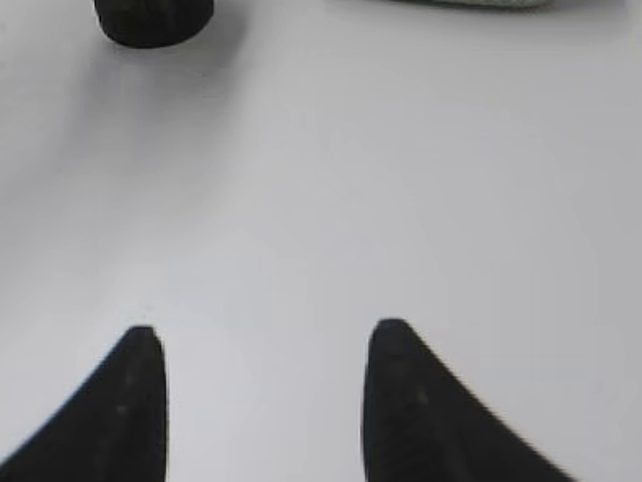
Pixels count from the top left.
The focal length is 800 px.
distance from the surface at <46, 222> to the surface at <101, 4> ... 15.0 centimetres
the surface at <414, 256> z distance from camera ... 39.4 centimetres
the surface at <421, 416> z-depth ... 9.2 centimetres
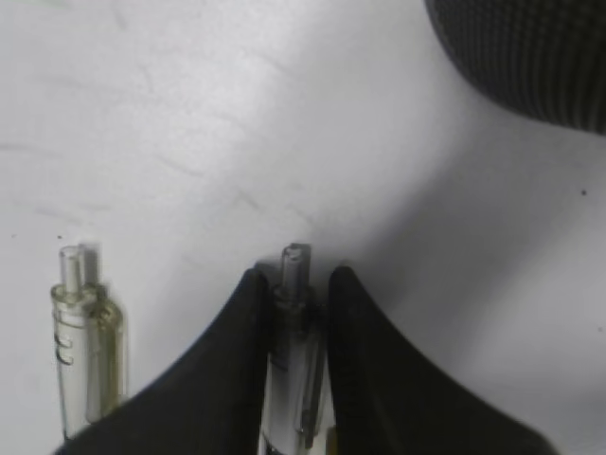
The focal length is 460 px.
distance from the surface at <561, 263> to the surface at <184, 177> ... 8.7 centimetres
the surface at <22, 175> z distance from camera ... 11.0 centimetres
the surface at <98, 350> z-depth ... 11.9 centimetres
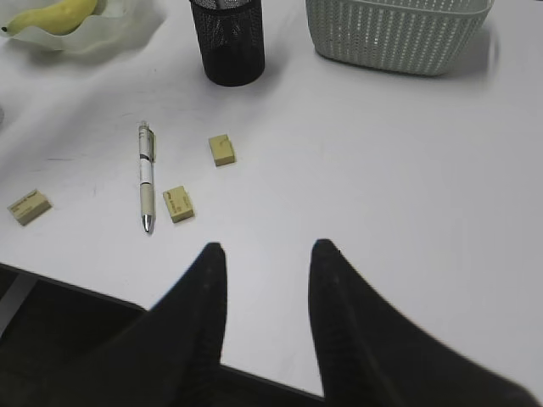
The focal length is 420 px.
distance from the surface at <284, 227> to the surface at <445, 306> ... 14.4 centimetres
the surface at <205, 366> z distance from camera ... 8.4 centimetres
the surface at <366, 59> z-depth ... 48.9 centimetres
